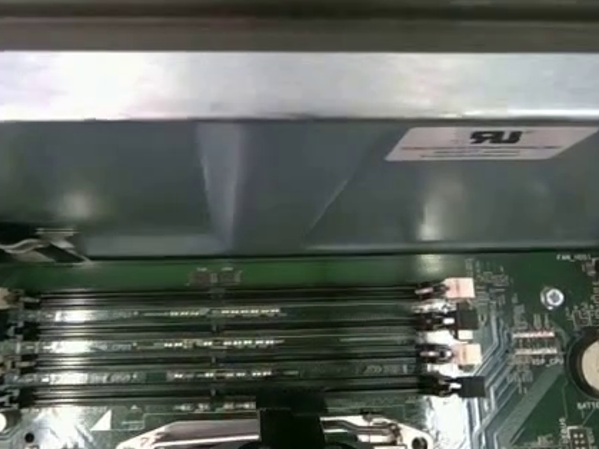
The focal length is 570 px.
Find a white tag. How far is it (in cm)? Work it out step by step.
Pixel: (438, 143)
Endpoints: (397, 144), (578, 142)
Size in the image = √((578 - 397)² + (144 - 142)²) = 181 px
Real size ≈ 3.0 cm
Depth = focal length × real size / size in the image = 570 × 3.0 / 181 = 9.4 cm
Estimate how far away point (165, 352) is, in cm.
19.0
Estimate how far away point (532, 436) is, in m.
0.189
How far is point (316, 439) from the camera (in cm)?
12.0
